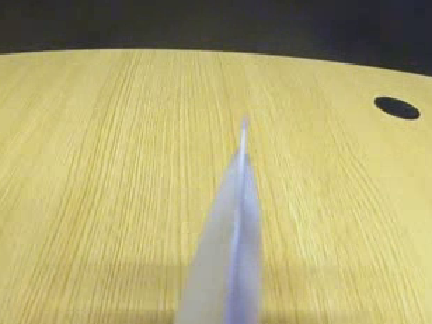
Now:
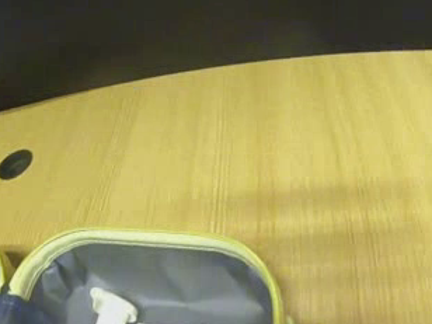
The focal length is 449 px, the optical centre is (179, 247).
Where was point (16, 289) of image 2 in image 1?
out of view
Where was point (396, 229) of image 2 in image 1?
out of view
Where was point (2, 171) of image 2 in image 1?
out of view
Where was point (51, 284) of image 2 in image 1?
out of view
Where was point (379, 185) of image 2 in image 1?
out of view
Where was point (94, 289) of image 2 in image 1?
out of view
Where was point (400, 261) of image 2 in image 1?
out of view
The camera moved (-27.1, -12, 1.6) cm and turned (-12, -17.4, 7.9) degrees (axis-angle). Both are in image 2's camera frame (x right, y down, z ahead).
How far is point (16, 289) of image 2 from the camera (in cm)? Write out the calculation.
Match in image 1: out of view, so can't triangulate
Depth by eye: about 34.0 cm
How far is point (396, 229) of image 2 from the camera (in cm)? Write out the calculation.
Match in image 1: out of view, so can't triangulate
Depth by eye: about 36.2 cm
